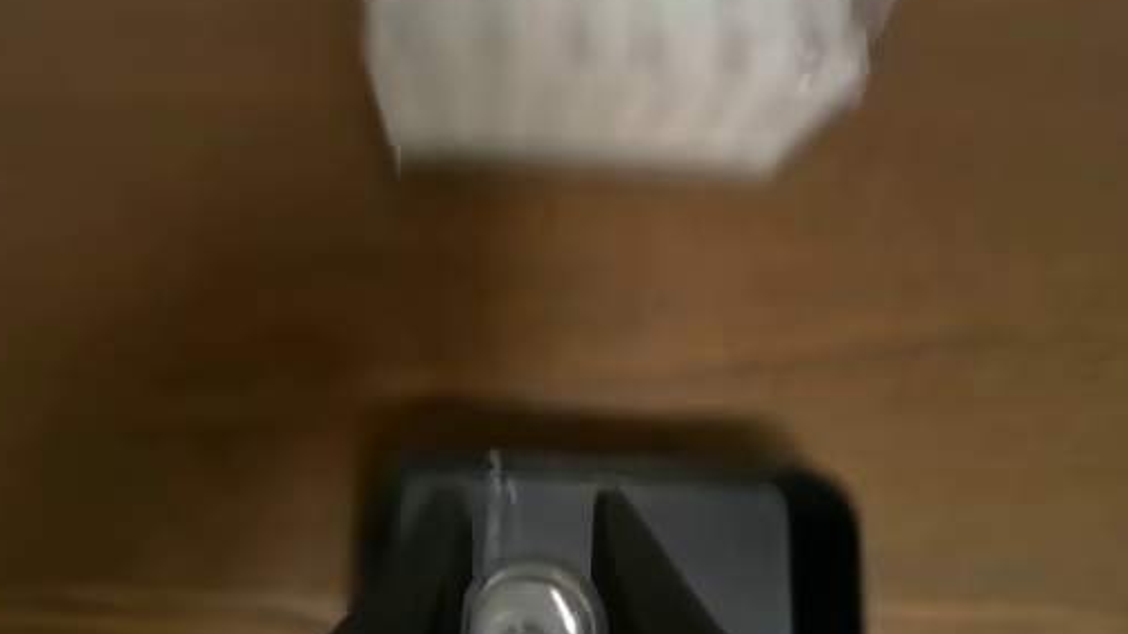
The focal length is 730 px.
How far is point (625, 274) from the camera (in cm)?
32.4
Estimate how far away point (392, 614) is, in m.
0.066
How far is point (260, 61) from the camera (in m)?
0.334
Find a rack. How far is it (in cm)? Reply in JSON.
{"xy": [609, 50], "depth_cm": 25.5}
